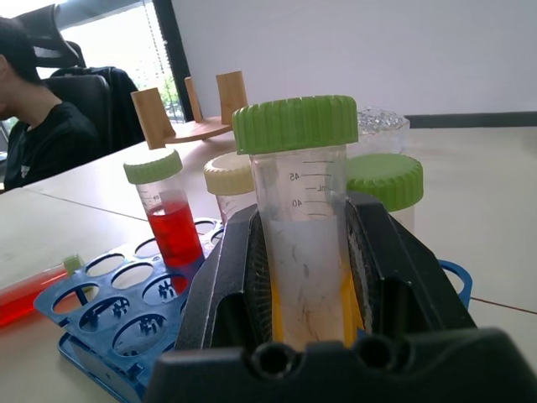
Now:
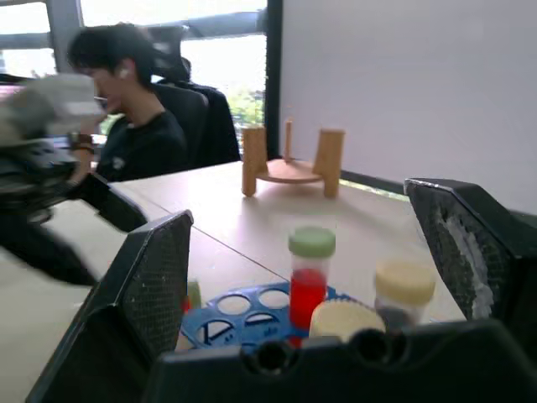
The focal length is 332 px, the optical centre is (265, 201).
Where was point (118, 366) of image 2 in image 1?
on the gripper
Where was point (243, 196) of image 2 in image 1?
hidden
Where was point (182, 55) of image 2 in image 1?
[65, 39]
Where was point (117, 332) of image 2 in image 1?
on the gripper
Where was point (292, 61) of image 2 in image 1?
[183, 17]
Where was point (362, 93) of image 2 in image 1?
[258, 32]
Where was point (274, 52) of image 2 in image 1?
[163, 12]
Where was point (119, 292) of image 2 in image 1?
on the gripper
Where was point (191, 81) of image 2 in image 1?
[87, 66]
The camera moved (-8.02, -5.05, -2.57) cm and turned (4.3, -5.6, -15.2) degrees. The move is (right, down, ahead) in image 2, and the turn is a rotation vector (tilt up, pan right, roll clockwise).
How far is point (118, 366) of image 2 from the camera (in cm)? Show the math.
In image 1: it moves with the camera, so can't triangulate
Depth by eye ≈ 6.2 cm
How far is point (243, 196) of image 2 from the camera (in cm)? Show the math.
In image 1: hidden, so can't triangulate
Depth by eye ≈ 65.1 cm
